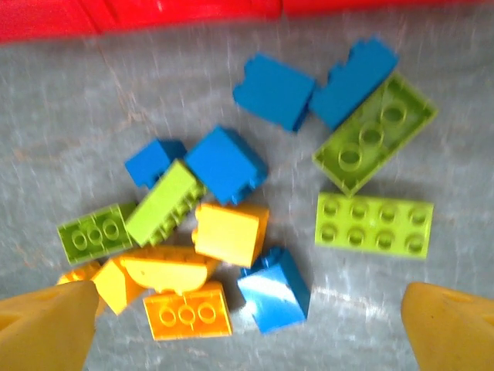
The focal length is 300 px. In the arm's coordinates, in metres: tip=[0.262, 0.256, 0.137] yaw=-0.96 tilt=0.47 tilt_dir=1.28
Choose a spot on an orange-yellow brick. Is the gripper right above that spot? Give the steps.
Orange-yellow brick: at (228, 235)
Spot straight below the gripper: (303, 219)
Gap right in the picture ≈ -0.041 m
Gap up in the picture ≈ -0.007 m
Picture right, in the arm's axes = (cos(yaw), sin(yaw)) = (cos(-0.96), sin(-0.96)) = (0.574, -0.819)
Picture up, in the arm's axes = (-sin(yaw), cos(yaw)) = (0.819, 0.574)
Move = gap right × picture right + gap up × picture up = -0.041 × (0.574, -0.819) + (-0.007) × (0.819, 0.574) = (-0.029, 0.030) m
Goal = tip + move = (0.262, 0.256) + (-0.029, 0.030) = (0.233, 0.286) m
Length of the move = √((-0.029)² + 0.030²) = 0.042 m
Lined up (within 0.02 m)? 0.042 ≥ 0.02, so no
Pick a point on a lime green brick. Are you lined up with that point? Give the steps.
Lime green brick: at (177, 192)
Spot straight below the gripper: (303, 219)
Gap right in the picture ≈ -0.077 m
Gap up in the picture ≈ 0.020 m
Picture right, in the arm's axes = (cos(yaw), sin(yaw)) = (cos(-0.96), sin(-0.96)) = (0.574, -0.819)
Picture up, in the arm's axes = (-sin(yaw), cos(yaw)) = (0.819, 0.574)
Move = gap right × picture right + gap up × picture up = -0.077 × (0.574, -0.819) + 0.020 × (0.819, 0.574) = (-0.028, 0.075) m
Goal = tip + move = (0.262, 0.256) + (-0.028, 0.075) = (0.234, 0.331) m
Length of the move = √((-0.028)² + 0.075²) = 0.080 m
Lined up (within 0.02 m)? 0.080 ≥ 0.02, so no
